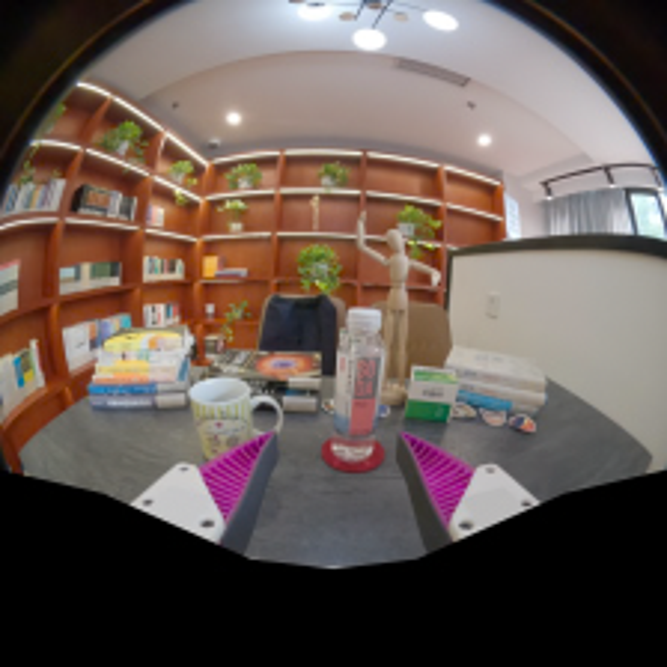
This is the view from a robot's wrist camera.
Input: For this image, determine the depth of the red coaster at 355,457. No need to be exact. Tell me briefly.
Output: Depth: 0.30 m.
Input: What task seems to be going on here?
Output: Placing or picking up a bottle
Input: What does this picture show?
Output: A two-fingered gripper reaches over a grey table holding books, a mug, a bottle and a wooden figure, with plant-filled bookshelves behind.
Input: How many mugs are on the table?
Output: Just one
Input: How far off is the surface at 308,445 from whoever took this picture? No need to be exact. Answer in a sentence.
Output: I'd say 0.35 m.
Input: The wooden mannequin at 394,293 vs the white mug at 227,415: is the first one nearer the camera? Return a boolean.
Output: False
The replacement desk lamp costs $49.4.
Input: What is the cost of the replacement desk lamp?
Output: The replacement desk lamp costs $49.4.
